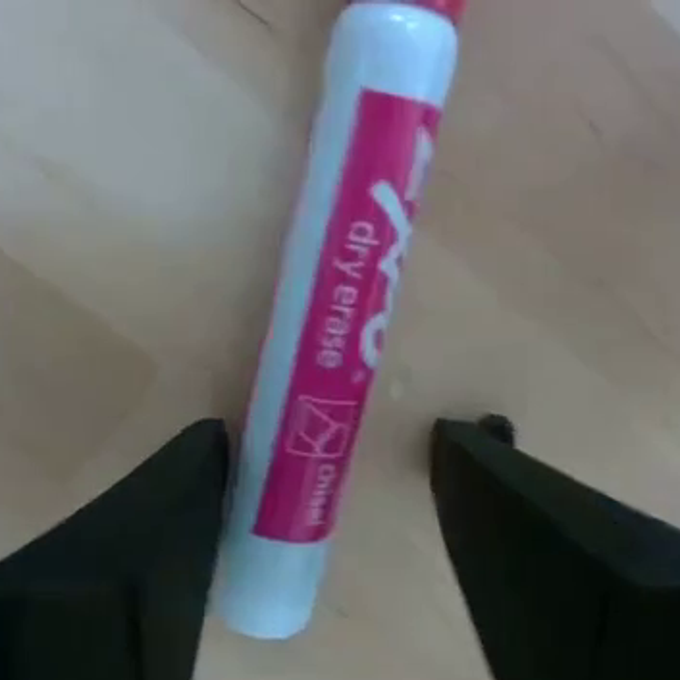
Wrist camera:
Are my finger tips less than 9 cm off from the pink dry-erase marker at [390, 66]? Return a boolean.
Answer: true
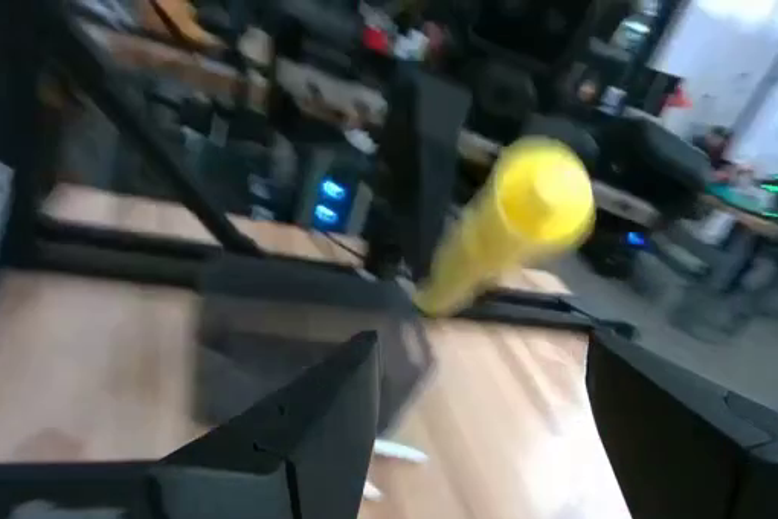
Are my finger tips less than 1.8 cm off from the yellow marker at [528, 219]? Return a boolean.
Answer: false
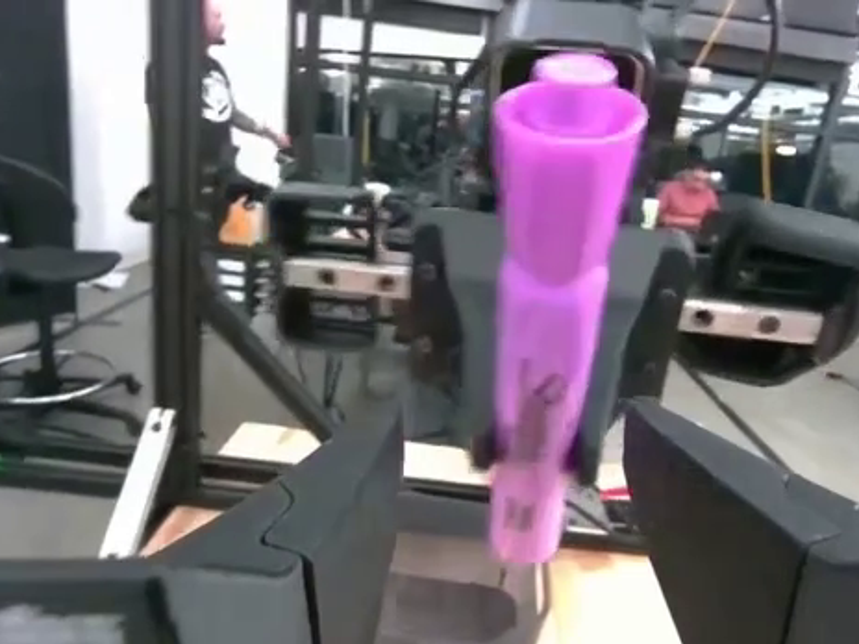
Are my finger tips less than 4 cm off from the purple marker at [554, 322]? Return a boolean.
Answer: true
